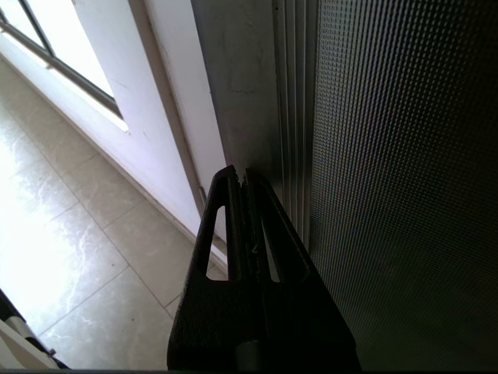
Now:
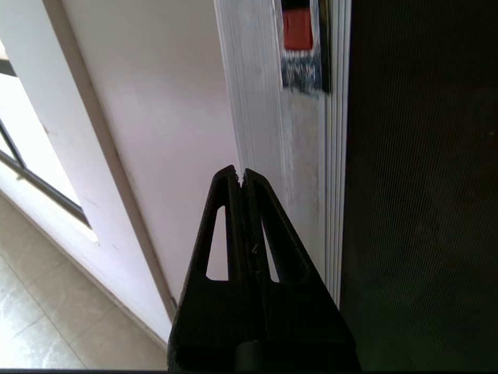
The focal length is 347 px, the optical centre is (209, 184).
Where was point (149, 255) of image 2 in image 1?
[180, 142]
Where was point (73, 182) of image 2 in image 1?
[102, 62]
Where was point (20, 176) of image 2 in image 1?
[49, 65]
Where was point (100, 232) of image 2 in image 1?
[130, 119]
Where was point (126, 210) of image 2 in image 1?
[158, 90]
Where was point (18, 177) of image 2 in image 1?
[48, 67]
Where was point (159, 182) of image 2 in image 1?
[194, 53]
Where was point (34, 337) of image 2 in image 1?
[70, 221]
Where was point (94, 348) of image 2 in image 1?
[125, 233]
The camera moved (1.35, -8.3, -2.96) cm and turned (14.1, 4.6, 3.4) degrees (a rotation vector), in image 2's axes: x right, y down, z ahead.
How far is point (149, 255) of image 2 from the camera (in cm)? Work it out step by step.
In image 1: (180, 142)
Lens distortion: small
Corrected for the turn = (180, 142) rotated by (-14.1, -4.6, -3.4) degrees = (152, 230)
Parallax in y = 230 − 255 = -25 px
Pixels from centre = 230 − 184 = 46 px
Depth = (focal length × move down − pixels from centre × move ahead) / parallax = (347 × (-8.3) − 46 × (-2.96)) / (-25) = (-2880.1 − (-136.16)) / (-25) = -2743.94 / (-25) = 109.8 cm
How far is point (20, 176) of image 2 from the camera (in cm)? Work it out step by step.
In image 1: (49, 65)
Lens distortion: small
Corrected for the turn = (49, 65) rotated by (-14.1, -4.6, -3.4) degrees = (18, 162)
Parallax in y = 162 − 176 = -14 px
Pixels from centre = 162 − 184 = -22 px
Depth = (focal length × move down − pixels from centre × move ahead) / parallax = (347 × (-8.3) − (-22) × (-2.96)) / (-14) = (-2880.1 − 65.12) / (-14) = -2945.22 / (-14) = 210.4 cm
